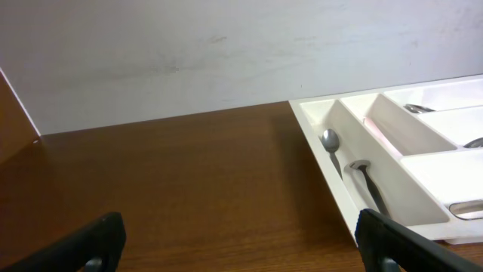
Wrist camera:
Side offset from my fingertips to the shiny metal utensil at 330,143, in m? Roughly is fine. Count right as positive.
0.15
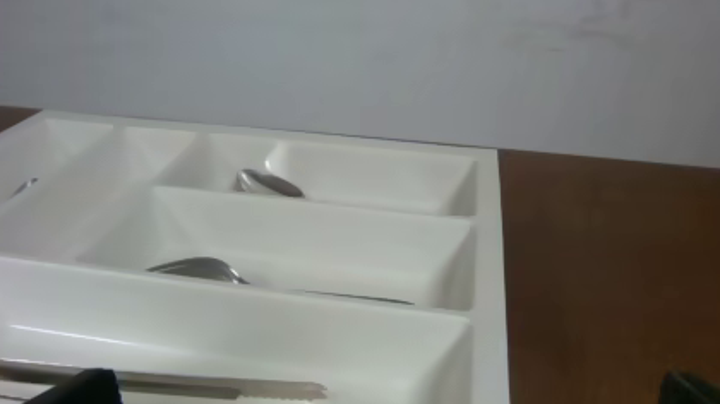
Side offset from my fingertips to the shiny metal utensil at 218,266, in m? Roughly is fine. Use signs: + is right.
-0.11
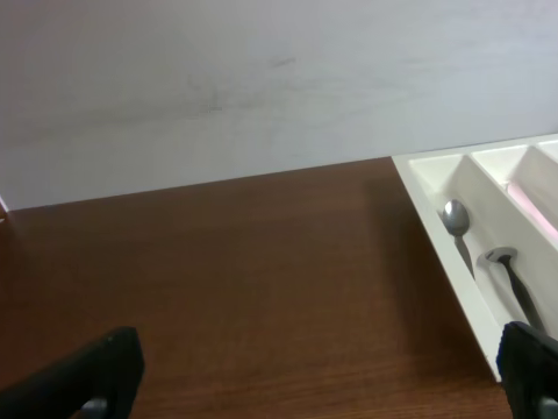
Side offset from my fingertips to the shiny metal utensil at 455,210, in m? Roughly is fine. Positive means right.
0.15
